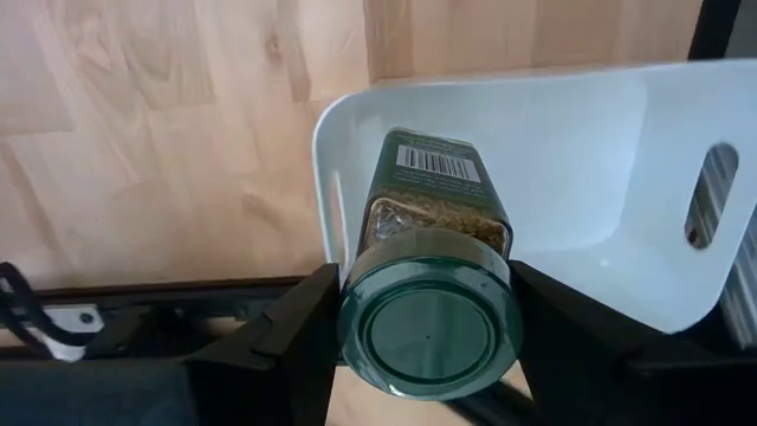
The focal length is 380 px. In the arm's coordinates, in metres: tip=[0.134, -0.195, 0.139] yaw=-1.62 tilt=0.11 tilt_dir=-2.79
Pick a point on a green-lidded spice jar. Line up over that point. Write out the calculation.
Green-lidded spice jar: at (428, 312)
Spot straight below the gripper: (417, 283)
Offset right in the picture ≈ 0.000 m
Offset up in the picture ≈ 0.009 m, after correcting for the viewing angle (in raw pixels, the point is below the landing spot)
Picture right, in the arm's axes = (cos(yaw), sin(yaw)) = (cos(-1.62), sin(-1.62)) = (-0.049, -0.999)
Picture up, in the arm's axes = (-sin(yaw), cos(yaw)) = (0.999, -0.049)
Move = offset right · picture right + offset up · picture up = 0.000 · (-0.049, -0.999) + 0.009 · (0.999, -0.049) = (0.009, 0.000) m
Goal = tip + move = (0.134, -0.195) + (0.009, 0.000) = (0.143, -0.195) m
Length of the move = √(0.009² + 0.000²) = 0.009 m
Lined up before the move (within 0.02 m)? 0.009 < 0.02, so yes
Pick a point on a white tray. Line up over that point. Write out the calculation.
White tray: at (591, 131)
Spot straight below the gripper: (417, 283)
Offset right in the picture ≈ 0.126 m
Offset up in the picture ≈ 0.010 m
Picture right, in the arm's axes = (cos(yaw), sin(yaw)) = (cos(-1.62), sin(-1.62)) = (-0.049, -0.999)
Picture up, in the arm's axes = (-sin(yaw), cos(yaw)) = (0.999, -0.049)
Move = offset right · picture right + offset up · picture up = 0.126 · (-0.049, -0.999) + 0.010 · (0.999, -0.049) = (0.004, -0.126) m
Goal = tip + move = (0.134, -0.195) + (0.004, -0.126) = (0.138, -0.321) m
Length of the move = √(0.004² + (-0.126)²) = 0.126 m
Lined up before the move (within 0.02 m)? 0.126 ≥ 0.02, so no
